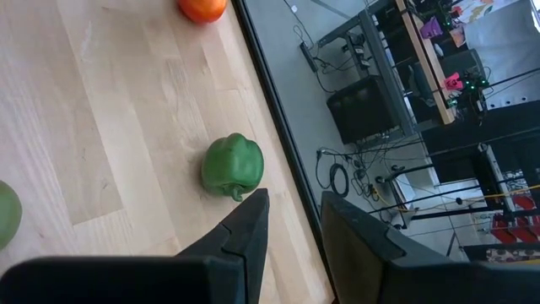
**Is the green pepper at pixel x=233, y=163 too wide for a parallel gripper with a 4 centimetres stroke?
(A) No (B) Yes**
B

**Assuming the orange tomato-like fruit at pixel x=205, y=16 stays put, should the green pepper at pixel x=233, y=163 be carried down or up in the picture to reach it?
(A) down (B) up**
B

